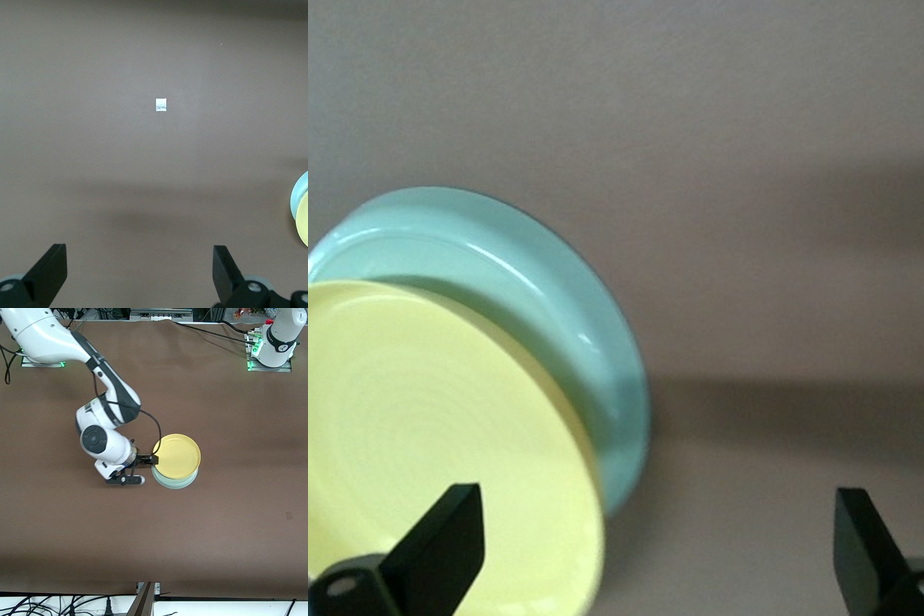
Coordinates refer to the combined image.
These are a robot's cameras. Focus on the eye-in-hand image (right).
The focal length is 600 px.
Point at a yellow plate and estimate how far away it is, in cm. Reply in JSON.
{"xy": [395, 453], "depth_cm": 27.5}
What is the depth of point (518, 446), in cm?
24.7
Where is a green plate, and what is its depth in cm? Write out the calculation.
Position in the image: (571, 320)
Endpoints: (356, 209), (649, 424)
Span in pixels = sqrt((649 - 356)^2 + (424 - 209)^2) = 363 px
True span ≈ 15.0 cm
Depth = focal length * true span / span in pixels = 600 * 15.0 / 363 = 24.8 cm
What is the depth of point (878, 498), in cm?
23.2
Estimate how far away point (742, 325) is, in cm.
22.5
